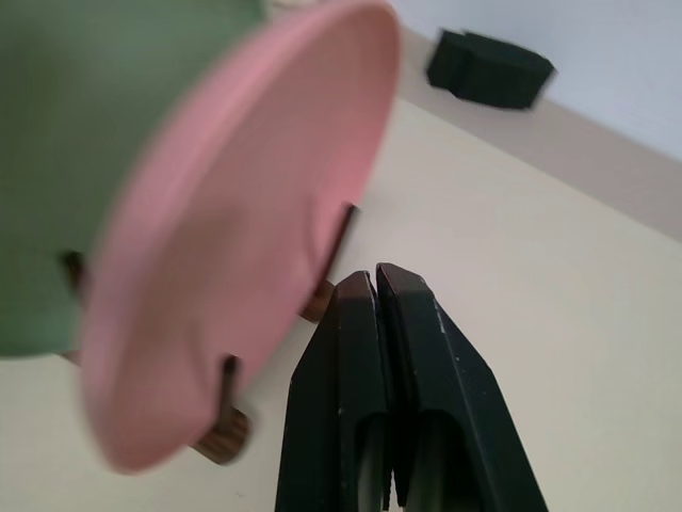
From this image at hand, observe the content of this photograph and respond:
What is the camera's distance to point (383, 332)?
0.256 feet

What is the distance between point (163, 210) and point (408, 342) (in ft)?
0.163

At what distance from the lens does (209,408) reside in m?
0.162

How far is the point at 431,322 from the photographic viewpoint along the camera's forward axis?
7.0cm

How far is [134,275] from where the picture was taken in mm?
78

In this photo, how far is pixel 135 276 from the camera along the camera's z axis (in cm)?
7.8

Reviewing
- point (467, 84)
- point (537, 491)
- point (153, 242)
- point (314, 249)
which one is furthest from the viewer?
point (467, 84)

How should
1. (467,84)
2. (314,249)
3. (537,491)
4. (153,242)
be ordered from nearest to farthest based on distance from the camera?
(537,491)
(153,242)
(314,249)
(467,84)

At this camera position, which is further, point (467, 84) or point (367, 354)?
point (467, 84)

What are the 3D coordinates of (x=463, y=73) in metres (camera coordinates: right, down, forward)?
(0.150, -0.214, 0.492)

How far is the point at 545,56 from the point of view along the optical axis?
0.549 metres

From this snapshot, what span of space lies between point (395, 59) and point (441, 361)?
0.144m

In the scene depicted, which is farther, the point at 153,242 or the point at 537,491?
the point at 153,242

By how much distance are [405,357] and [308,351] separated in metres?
0.016

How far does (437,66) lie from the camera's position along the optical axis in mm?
497

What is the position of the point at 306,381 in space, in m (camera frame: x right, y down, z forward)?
(-0.004, 0.019, 0.065)

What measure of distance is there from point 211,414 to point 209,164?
11.6cm

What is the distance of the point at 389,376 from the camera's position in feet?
0.230

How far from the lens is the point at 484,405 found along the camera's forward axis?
0.200ft

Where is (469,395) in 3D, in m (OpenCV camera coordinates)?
(0.020, 0.020, 0.061)

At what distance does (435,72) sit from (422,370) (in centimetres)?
50.9
